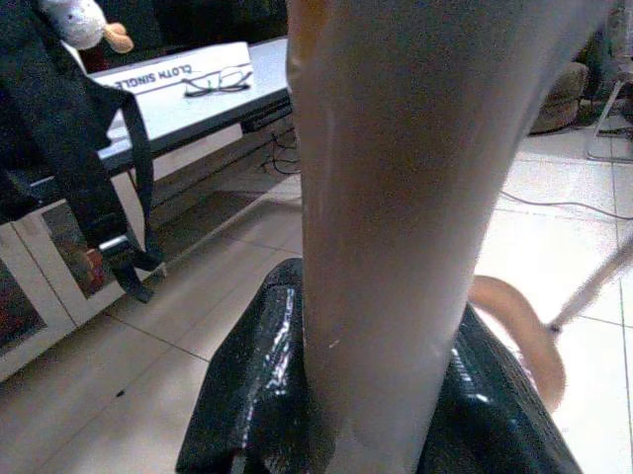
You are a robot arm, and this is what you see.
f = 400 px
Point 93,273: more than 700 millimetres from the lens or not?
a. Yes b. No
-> a. Yes
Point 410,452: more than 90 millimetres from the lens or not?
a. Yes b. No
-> b. No
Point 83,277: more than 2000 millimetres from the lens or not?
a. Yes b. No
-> b. No
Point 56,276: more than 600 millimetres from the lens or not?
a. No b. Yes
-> b. Yes
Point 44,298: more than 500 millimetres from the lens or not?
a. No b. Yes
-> b. Yes
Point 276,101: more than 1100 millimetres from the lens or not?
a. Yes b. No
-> b. No
